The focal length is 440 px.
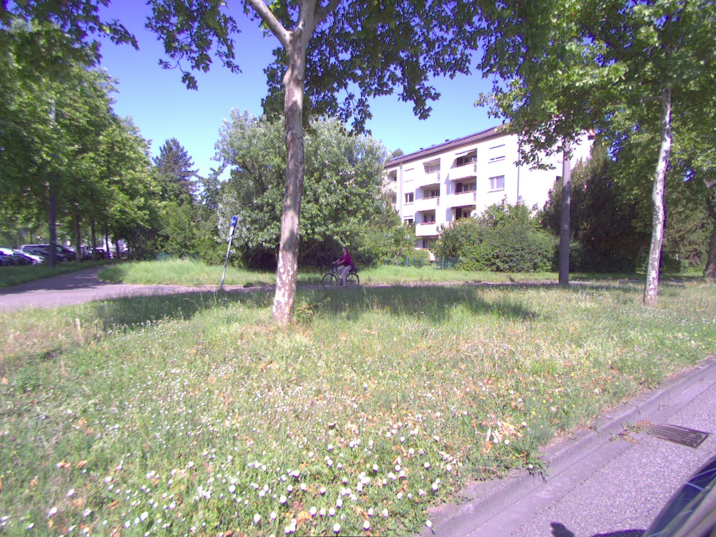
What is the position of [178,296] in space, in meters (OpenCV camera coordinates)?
(-5.58, 0.84, 13.58)

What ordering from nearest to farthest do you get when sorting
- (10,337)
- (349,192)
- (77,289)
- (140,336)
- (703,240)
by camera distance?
(140,336) < (10,337) < (77,289) < (349,192) < (703,240)

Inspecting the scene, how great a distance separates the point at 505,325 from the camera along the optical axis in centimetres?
820

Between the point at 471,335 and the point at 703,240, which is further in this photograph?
the point at 703,240

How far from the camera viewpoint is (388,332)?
7615 mm

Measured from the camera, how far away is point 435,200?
48.8 meters

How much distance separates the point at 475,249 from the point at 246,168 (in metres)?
16.6

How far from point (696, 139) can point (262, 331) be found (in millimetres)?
20729

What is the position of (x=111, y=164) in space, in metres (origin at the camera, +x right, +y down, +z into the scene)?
(-18.76, -7.64, 33.05)

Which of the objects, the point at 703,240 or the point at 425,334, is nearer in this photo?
the point at 425,334

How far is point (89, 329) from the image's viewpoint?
297 inches

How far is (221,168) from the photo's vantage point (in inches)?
1148

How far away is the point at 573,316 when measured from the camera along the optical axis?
398 inches

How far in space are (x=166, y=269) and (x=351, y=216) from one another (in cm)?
1021

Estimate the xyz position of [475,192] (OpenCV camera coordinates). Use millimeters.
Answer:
(11567, -7218, 44175)

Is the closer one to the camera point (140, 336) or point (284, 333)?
point (140, 336)

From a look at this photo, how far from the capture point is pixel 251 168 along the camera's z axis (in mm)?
22382

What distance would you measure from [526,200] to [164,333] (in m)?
38.4

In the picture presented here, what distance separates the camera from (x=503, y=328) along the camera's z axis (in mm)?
8057

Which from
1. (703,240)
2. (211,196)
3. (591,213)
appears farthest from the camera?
(703,240)

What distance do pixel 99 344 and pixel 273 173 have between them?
61.3 feet

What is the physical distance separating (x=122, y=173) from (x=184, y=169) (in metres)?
34.4

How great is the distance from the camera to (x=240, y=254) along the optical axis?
1142 inches
